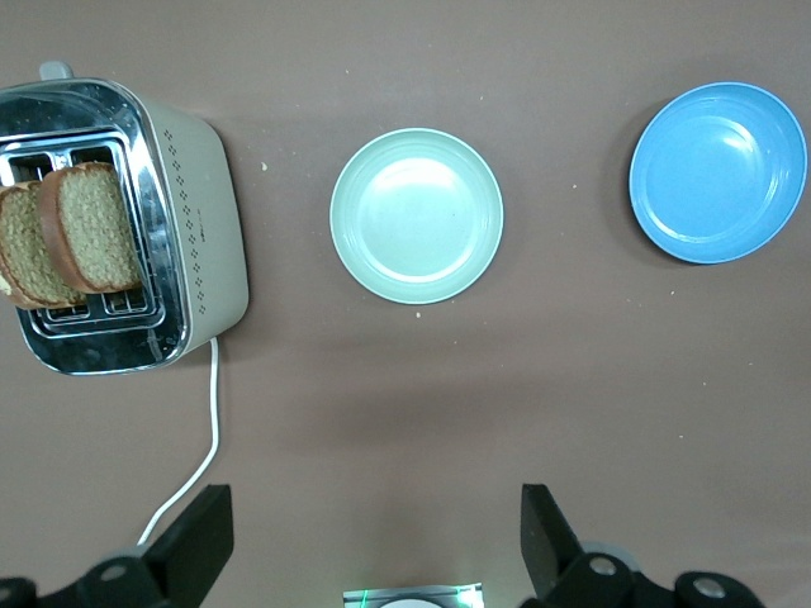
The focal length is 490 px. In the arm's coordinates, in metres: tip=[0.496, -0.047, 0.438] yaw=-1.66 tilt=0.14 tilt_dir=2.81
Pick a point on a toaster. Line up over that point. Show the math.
Toaster: pixel (60, 120)
Where the gripper would land: (412, 281)
Offset right in the image ≈ -0.278 m
Offset up in the image ≈ 0.165 m
Image right, in the arm's axes = (cos(yaw), sin(yaw)) = (cos(-1.66), sin(-1.66)) = (-0.089, -0.996)
Image up, in the arm's axes = (-sin(yaw), cos(yaw)) = (0.996, -0.089)
Move = offset right * image right + offset up * image up = -0.278 * (-0.089, -0.996) + 0.165 * (0.996, -0.089) = (0.189, 0.262) m
Target = tip + move = (0.496, -0.047) + (0.189, 0.262) = (0.685, 0.215) m
Distance to move = sqrt(0.189^2 + 0.262^2) = 0.323 m
Lined up before moving (within 0.02 m)? 0.323 >= 0.02, so no
